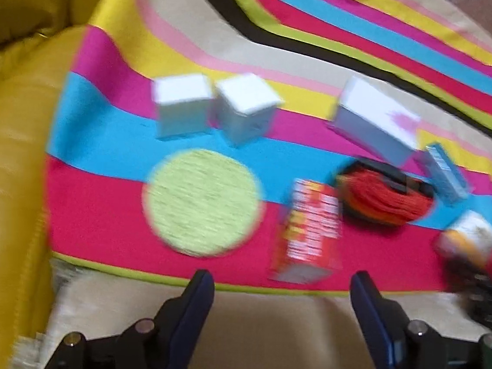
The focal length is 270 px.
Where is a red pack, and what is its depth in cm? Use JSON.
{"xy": [312, 228], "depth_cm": 15.4}
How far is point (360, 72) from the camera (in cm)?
34.5
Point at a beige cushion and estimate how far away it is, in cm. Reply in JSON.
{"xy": [279, 367], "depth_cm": 14.9}
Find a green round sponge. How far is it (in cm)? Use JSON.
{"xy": [202, 201], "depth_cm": 17.3}
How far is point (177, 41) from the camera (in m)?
0.229
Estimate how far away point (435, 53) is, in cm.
46.1
